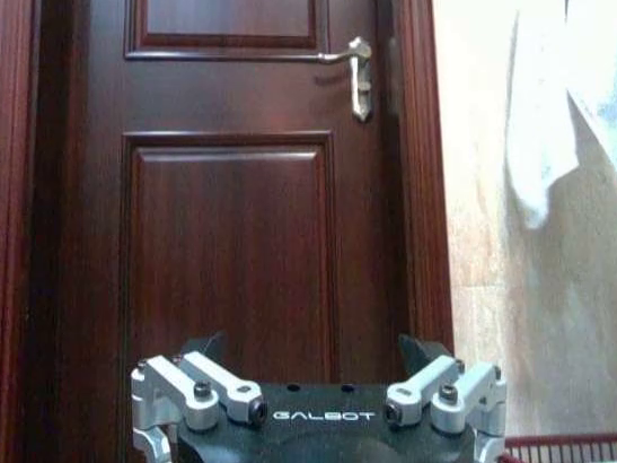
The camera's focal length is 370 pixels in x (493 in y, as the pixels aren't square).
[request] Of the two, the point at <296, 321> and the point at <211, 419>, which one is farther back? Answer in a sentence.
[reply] Between the point at <296, 321> and the point at <211, 419>, the object deeper in the scene is the point at <296, 321>.
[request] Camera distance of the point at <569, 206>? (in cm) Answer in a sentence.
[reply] Seen from the camera, the point at <569, 206> lies at a depth of 75.0 centimetres.
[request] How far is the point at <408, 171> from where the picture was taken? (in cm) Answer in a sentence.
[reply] The range from the camera to the point at <408, 171> is 70.4 centimetres.
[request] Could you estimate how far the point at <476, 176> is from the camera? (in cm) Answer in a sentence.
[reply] In camera coordinates, the point at <476, 176> has a depth of 73.1 centimetres.
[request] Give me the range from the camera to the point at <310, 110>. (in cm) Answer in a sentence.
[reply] Along the camera's viewing axis, the point at <310, 110> is 80.2 centimetres out.
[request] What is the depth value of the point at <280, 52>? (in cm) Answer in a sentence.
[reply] Looking through the camera, the point at <280, 52> is about 80.5 centimetres away.
